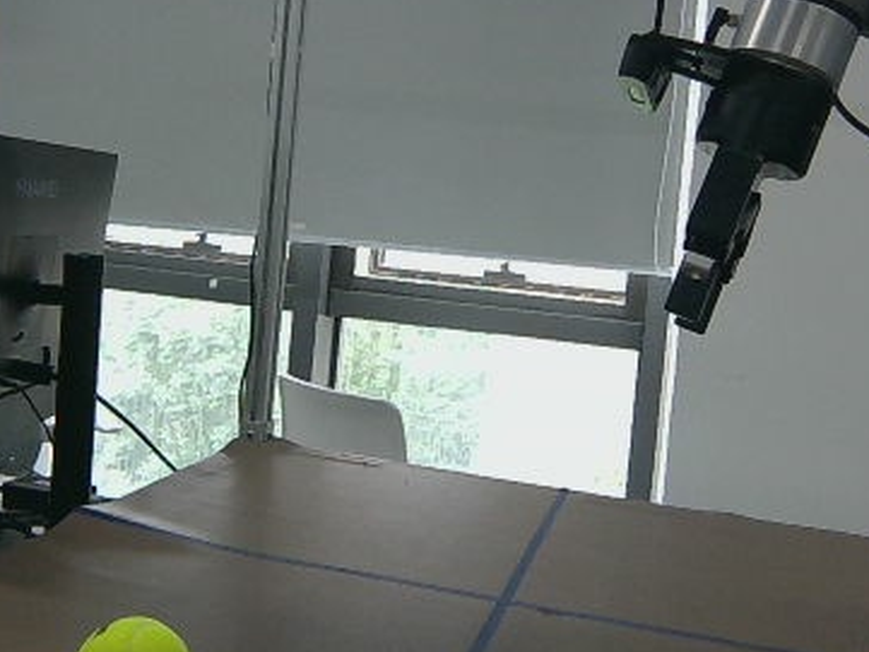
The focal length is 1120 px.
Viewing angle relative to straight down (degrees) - 83°
